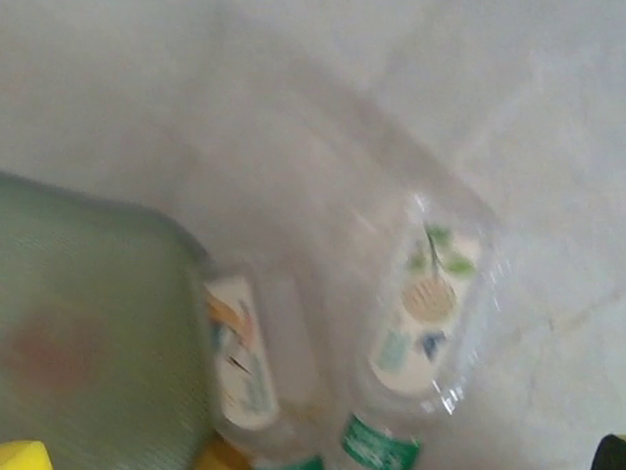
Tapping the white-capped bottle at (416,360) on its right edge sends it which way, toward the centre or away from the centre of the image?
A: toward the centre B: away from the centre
A

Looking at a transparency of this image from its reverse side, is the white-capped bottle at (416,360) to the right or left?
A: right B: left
B

